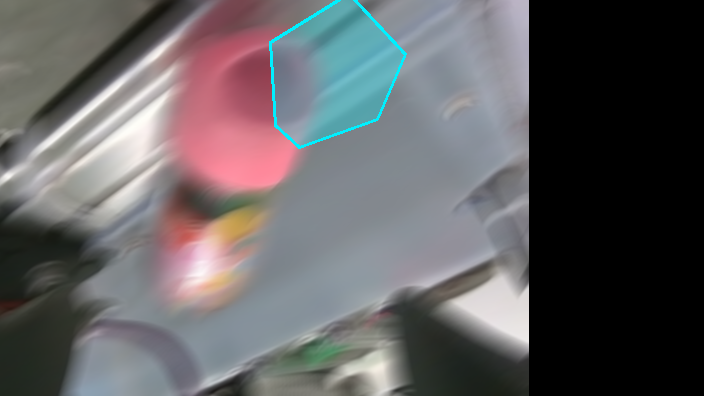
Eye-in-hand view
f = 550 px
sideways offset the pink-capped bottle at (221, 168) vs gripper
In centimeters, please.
0.4 centimeters to the left.

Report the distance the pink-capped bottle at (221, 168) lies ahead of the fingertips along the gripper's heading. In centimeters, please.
4.2 centimeters.

